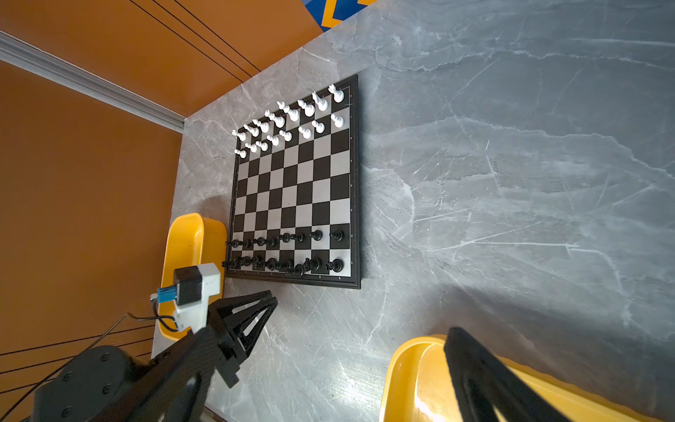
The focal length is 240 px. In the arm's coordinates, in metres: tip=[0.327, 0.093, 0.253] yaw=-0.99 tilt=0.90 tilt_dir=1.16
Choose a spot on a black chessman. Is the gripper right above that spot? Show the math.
Black chessman: at (336, 266)
Going straight down, the gripper lands at: (439, 290)
Gap right in the image ≈ -0.130 m
Gap up in the image ≈ 0.030 m
Image right, in the arm's axes = (cos(yaw), sin(yaw)) = (cos(-0.99), sin(-0.99)) = (0.549, -0.836)
Image up, in the arm's axes = (-sin(yaw), cos(yaw)) = (0.836, 0.549)
Move = gap right × image right + gap up × image up = -0.130 × (0.549, -0.836) + 0.030 × (0.836, 0.549) = (-0.046, 0.125) m
Goal = tip + move = (0.327, 0.093) + (-0.046, 0.125) = (0.281, 0.218) m
Length of the move = √((-0.046)² + 0.125²) = 0.133 m
Lined up (within 0.02 m)? 0.133 ≥ 0.02, so no
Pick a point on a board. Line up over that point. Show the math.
Board: at (296, 182)
Going straight down, the gripper lands at: (439, 290)
Gap right in the image ≈ -0.215 m
Gap up in the image ≈ 0.168 m
Image right, in the arm's axes = (cos(yaw), sin(yaw)) = (cos(-0.99), sin(-0.99)) = (0.549, -0.836)
Image up, in the arm's axes = (-sin(yaw), cos(yaw)) = (0.836, 0.549)
Move = gap right × image right + gap up × image up = -0.215 × (0.549, -0.836) + 0.168 × (0.836, 0.549) = (0.022, 0.272) m
Goal = tip + move = (0.327, 0.093) + (0.022, 0.272) = (0.349, 0.365) m
Length of the move = √(0.022² + 0.272²) = 0.273 m
Already lined up (within 0.02 m)? 0.273 ≥ 0.02, so no
